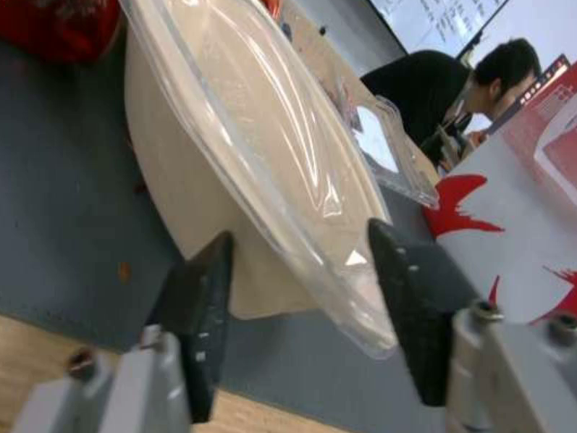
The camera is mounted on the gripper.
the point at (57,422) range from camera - 62 mm
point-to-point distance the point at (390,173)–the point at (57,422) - 365 mm
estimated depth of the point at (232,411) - 149 mm
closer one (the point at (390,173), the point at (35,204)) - The point at (35,204)
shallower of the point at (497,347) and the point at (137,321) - The point at (497,347)
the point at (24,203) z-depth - 125 mm
